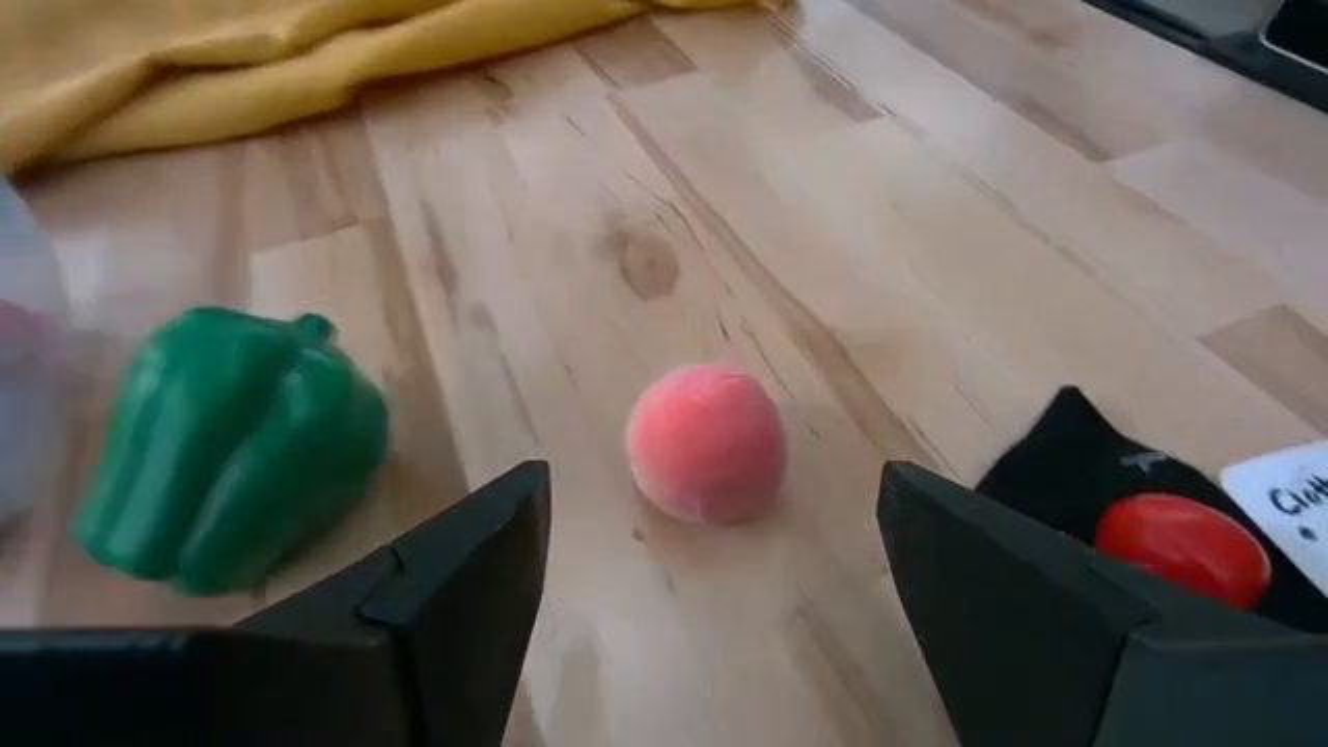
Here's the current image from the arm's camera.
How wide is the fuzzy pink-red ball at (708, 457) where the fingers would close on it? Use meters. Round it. approx. 0.03 meters
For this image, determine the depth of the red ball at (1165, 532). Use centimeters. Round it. approx. 12 centimeters
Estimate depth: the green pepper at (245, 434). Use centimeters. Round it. approx. 12 centimeters
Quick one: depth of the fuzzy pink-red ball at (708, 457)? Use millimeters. approx. 130 millimeters
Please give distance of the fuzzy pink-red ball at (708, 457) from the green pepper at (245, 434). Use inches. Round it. approx. 3 inches
